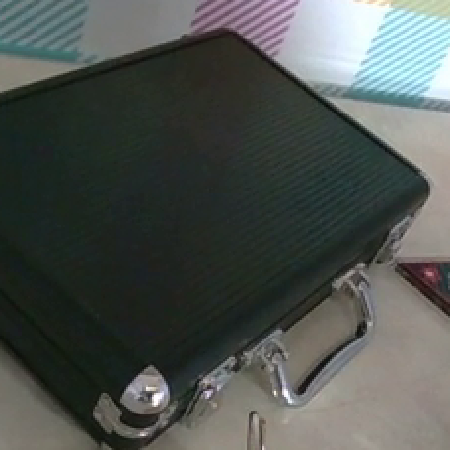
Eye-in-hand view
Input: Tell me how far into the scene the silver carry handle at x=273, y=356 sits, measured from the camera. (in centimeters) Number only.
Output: 42.2
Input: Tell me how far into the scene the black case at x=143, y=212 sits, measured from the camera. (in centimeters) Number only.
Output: 41.1
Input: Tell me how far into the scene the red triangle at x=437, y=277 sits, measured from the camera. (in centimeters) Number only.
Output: 56.0
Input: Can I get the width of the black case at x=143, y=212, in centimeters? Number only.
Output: 24.0
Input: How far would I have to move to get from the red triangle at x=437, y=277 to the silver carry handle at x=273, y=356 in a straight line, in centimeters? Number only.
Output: 18.9
